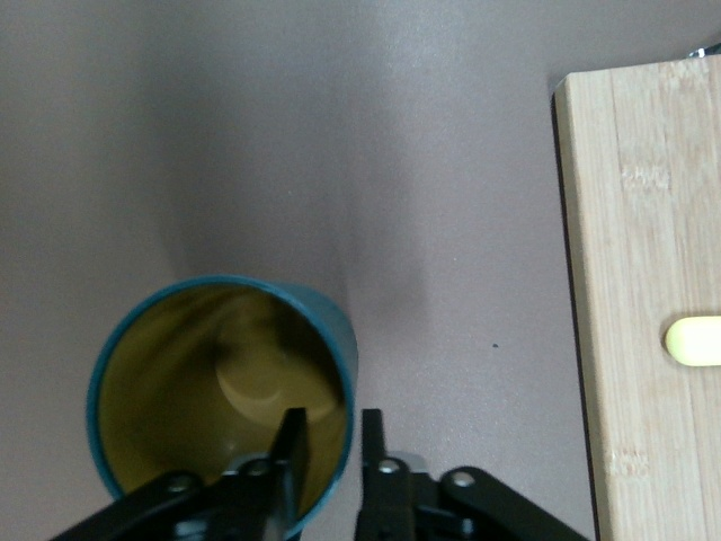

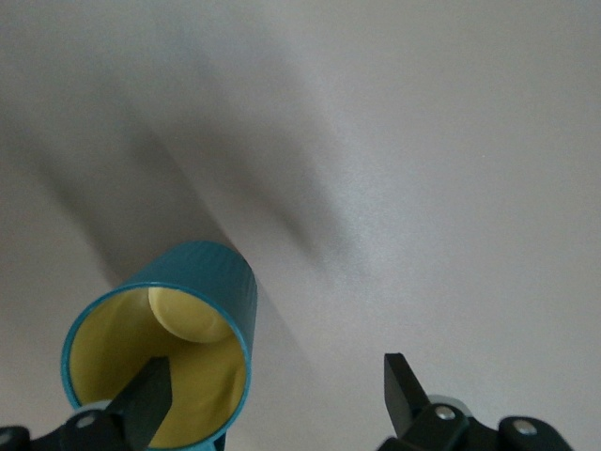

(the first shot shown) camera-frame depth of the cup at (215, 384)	20.7 centimeters
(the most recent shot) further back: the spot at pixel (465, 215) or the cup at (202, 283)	The spot at pixel (465, 215)
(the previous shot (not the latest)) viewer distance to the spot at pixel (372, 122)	22.0 centimeters
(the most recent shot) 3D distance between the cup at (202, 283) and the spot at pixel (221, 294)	1.0 centimeters
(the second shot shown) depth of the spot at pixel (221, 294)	16.6 centimeters
